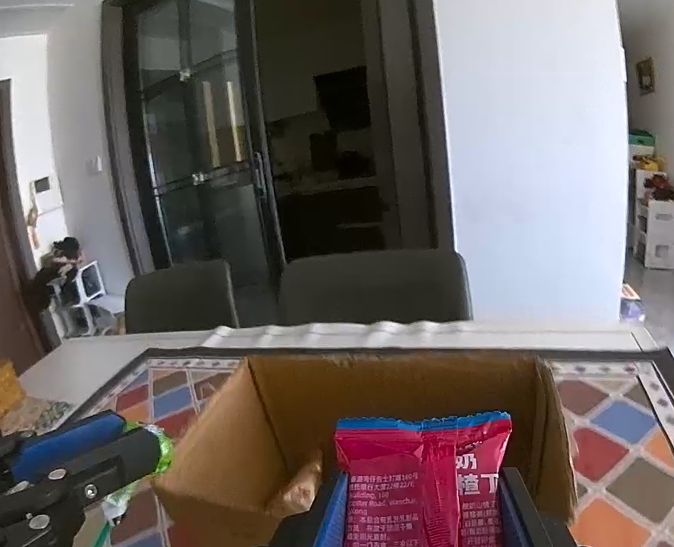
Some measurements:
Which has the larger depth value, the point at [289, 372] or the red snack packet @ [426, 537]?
Probably the point at [289, 372].
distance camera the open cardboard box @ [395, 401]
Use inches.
That's 11.8 inches.
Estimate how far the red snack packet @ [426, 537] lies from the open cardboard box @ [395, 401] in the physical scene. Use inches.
They're about 8.3 inches apart.
